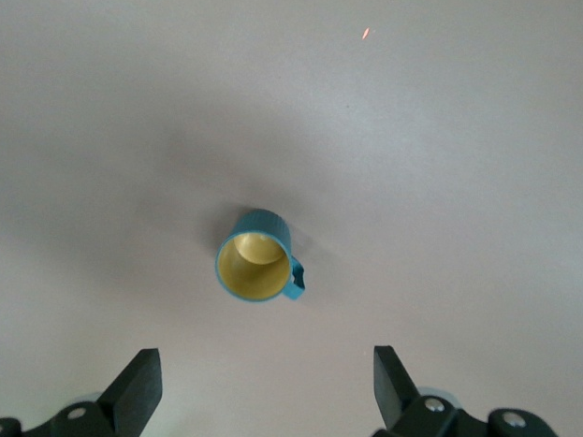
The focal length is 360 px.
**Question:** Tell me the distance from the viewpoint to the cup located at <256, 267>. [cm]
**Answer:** ~47 cm

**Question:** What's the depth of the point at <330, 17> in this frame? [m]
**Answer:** ~0.40 m

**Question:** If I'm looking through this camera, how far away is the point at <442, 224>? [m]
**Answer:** ~0.46 m

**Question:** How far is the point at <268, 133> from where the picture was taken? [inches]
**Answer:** ~17 in

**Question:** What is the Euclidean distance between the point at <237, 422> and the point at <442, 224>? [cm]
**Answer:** ~42 cm

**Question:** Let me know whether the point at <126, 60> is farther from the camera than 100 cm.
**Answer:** no

